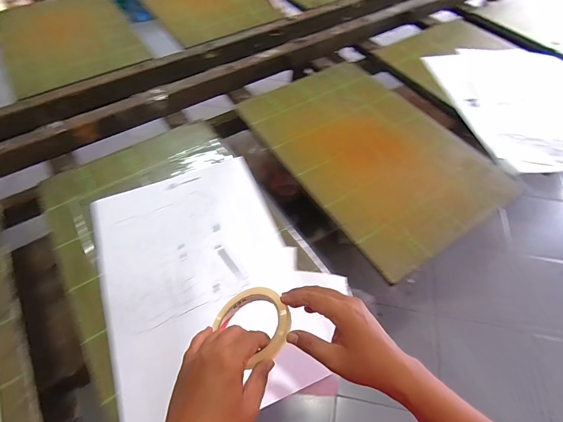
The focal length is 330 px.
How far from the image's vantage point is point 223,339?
322mm

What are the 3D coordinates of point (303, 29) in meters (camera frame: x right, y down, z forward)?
(0.073, -0.587, 1.056)

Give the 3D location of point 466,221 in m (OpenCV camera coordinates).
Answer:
(0.366, 0.021, 0.644)

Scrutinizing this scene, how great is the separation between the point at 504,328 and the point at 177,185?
5.269 feet

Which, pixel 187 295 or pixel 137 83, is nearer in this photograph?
pixel 187 295

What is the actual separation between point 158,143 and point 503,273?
5.334 ft

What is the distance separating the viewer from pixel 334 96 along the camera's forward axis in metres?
0.853

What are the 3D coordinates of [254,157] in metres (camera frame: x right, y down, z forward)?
(-0.110, -0.216, 1.317)

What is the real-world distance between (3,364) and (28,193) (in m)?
0.380

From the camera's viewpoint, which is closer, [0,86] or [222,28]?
[0,86]

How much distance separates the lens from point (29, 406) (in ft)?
1.562

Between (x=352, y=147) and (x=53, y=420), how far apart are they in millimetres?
1168

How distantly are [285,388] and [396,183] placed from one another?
0.463 m

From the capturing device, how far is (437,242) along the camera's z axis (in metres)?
0.628

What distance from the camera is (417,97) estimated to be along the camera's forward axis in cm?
88.9

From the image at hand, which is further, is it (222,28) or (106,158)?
(222,28)

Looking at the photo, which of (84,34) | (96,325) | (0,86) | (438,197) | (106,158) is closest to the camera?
(96,325)

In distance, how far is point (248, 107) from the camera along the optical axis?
2.729 ft

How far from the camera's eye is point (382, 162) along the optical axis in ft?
2.402

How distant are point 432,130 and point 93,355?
82.7 centimetres

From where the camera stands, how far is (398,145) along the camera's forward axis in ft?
2.455

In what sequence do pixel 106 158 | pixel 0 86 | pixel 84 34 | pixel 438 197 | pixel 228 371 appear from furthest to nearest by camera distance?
pixel 84 34 > pixel 0 86 > pixel 106 158 > pixel 438 197 > pixel 228 371

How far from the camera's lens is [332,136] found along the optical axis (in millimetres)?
765
